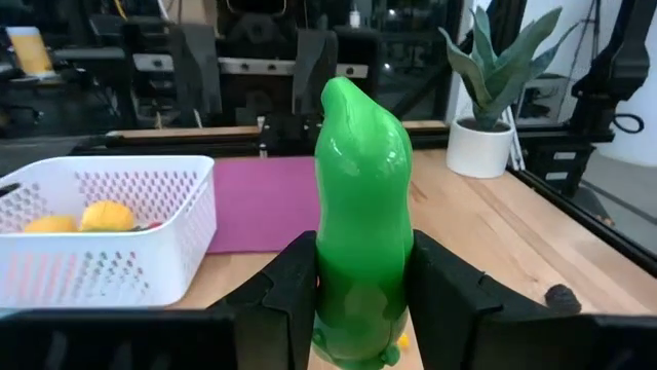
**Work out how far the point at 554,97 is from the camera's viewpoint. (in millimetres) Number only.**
3153

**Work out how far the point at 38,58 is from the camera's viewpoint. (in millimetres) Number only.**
1516

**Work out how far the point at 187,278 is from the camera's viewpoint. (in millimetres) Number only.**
289

